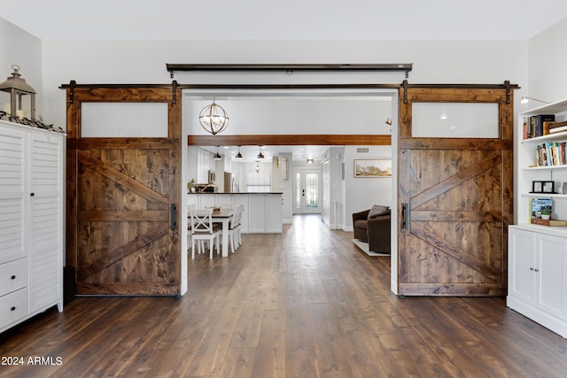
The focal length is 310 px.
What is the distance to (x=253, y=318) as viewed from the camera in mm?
2939

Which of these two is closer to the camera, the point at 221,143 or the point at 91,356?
the point at 91,356

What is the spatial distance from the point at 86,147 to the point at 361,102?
6120 millimetres

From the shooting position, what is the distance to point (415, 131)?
3.58 meters

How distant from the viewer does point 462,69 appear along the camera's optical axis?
11.8ft

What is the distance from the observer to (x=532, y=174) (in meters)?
3.27

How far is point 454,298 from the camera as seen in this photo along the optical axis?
3.48 m

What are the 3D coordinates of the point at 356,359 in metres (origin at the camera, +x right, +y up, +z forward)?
(0.53, -1.23, 2.23)

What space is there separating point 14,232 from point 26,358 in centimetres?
102

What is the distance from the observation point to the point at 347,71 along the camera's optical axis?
3590mm

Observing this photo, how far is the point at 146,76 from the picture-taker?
3.60 meters

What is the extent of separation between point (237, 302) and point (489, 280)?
113 inches

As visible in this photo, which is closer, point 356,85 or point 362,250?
point 356,85

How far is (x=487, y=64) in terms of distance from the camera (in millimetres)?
3596

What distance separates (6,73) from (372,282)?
15.5 ft

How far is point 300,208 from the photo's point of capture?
47.2ft

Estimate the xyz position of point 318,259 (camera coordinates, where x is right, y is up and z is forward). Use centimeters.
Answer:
(60, -121, 526)

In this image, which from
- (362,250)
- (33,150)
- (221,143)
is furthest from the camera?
(221,143)

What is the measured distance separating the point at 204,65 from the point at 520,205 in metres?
3.74

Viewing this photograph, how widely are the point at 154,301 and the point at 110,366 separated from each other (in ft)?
4.23

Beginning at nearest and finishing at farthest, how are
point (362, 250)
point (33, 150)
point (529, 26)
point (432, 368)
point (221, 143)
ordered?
point (432, 368), point (33, 150), point (529, 26), point (362, 250), point (221, 143)

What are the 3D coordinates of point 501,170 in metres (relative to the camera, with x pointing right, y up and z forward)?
(2.50, 0.21, 3.54)

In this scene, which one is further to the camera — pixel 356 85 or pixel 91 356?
pixel 356 85
